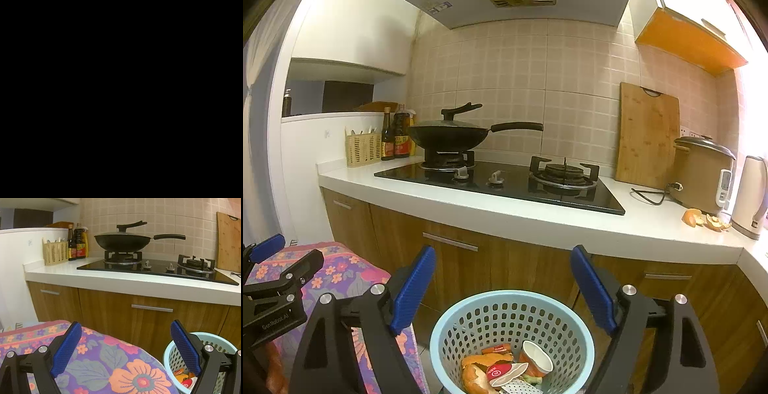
Operator: How far away does the pale blue basket at (x=170, y=350) sit from the point where this was shot? (in cm)
Robot: 34.3 centimetres
Operator: Is the floral cloth at (x=106, y=369) or is pixel (x=127, y=292) the farther one from the camera?
Robot: pixel (x=127, y=292)
Operator: Would you say the counter at (x=126, y=284) or pixel (x=180, y=243) is farther from the camera?
Robot: pixel (x=180, y=243)
Operator: From pixel (x=170, y=299), how far is the wooden cabinets at (x=147, y=317)? (in cm)
Robot: 11.0 centimetres
Operator: How far back from the lens is pixel (x=68, y=299)? (in cm)
Robot: 55.3 centimetres
Operator: Between pixel (x=170, y=299) and pixel (x=108, y=250), what's closest to the camera?
Robot: pixel (x=170, y=299)
Operator: The wooden cabinets at (x=147, y=317): less than 20 centimetres from camera?
Robot: no
Operator: I want to know how far pixel (x=116, y=315) is from the camera. (in cm)
Robot: 50.6 centimetres
